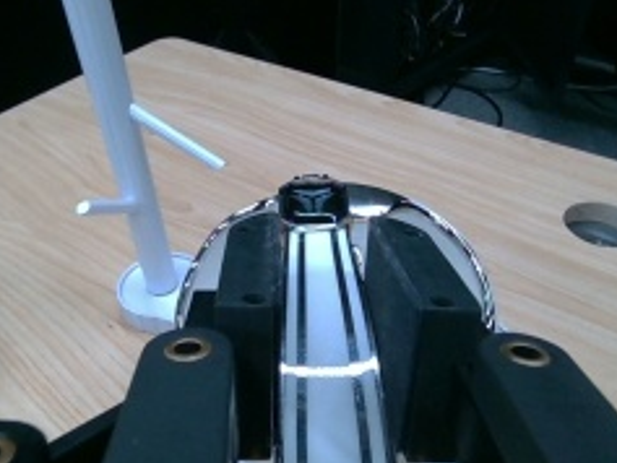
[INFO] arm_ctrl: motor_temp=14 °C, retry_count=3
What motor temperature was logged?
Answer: 14 °C
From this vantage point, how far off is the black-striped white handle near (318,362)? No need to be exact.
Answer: ~83 millimetres.
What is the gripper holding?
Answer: a white strap with black stripes
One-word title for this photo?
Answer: Gripping
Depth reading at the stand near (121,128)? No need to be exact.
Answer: ~277 millimetres.
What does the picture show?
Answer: A black gripper holds a white, black-striped strap-like object with a shiny rim over a wooden table, beside a white stand with pegs.
